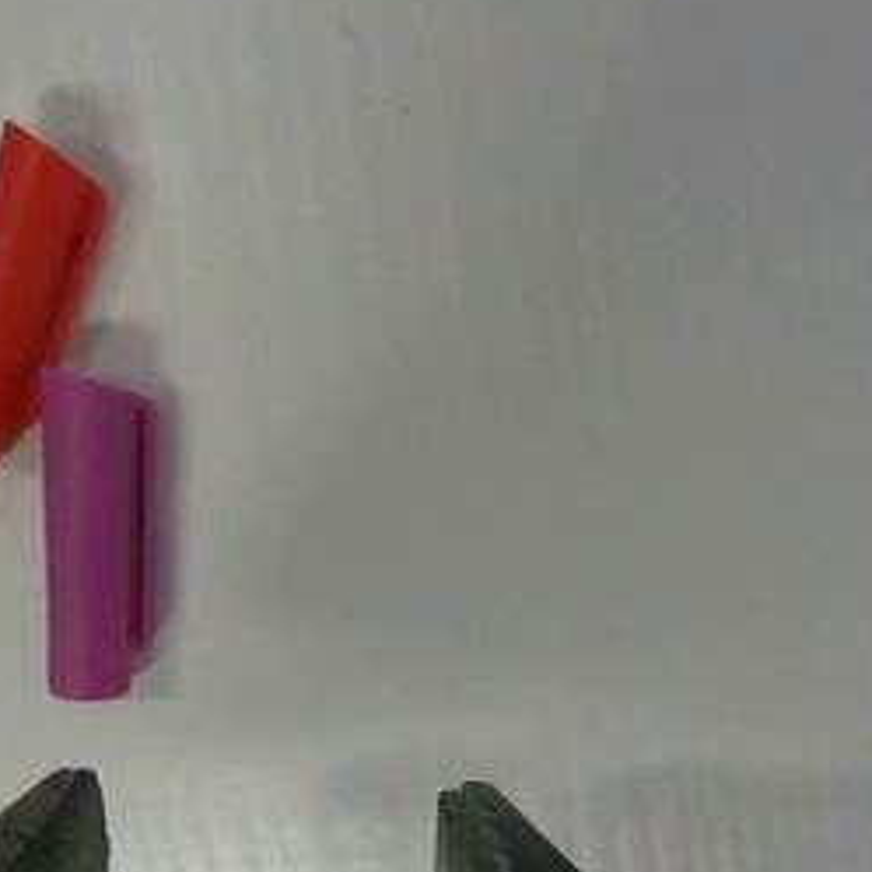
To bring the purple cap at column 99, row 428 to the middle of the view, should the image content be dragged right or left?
right
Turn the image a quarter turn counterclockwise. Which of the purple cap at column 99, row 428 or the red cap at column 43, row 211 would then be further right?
the purple cap
